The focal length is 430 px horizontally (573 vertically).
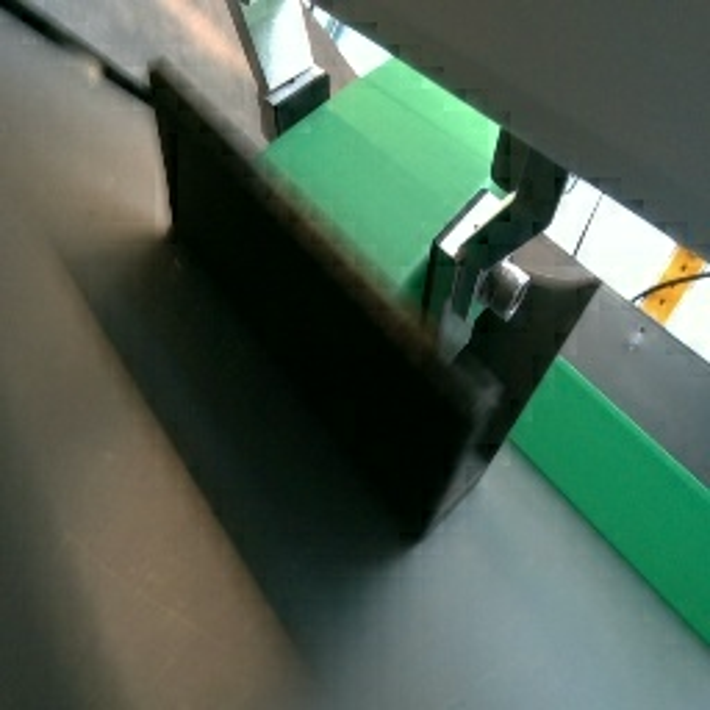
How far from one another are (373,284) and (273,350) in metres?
0.047

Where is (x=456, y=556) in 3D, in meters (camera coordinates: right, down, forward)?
(0.030, 0.042, 0.120)

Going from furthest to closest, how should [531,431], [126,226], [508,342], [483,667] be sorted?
1. [531,431]
2. [508,342]
3. [126,226]
4. [483,667]

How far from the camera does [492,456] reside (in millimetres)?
172

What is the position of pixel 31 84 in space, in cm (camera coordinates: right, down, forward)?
(-12.8, -8.3, 17.4)

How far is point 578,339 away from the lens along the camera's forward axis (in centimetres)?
54.3

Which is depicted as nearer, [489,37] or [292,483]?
[489,37]

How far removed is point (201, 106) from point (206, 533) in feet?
0.290

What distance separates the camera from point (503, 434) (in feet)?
0.556

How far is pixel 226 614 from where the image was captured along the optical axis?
6.2 centimetres

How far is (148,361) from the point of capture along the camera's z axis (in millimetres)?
93

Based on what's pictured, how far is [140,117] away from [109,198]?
0.470 feet

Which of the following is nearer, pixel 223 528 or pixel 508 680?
pixel 223 528

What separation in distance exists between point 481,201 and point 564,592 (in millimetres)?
112

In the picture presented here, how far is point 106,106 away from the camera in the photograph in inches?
8.98

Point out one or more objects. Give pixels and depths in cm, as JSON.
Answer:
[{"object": "board", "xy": [597, 472], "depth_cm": 25.3}, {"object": "fixture", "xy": [320, 348], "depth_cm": 10.9}]

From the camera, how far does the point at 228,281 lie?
0.134 m

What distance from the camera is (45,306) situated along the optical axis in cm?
8.4
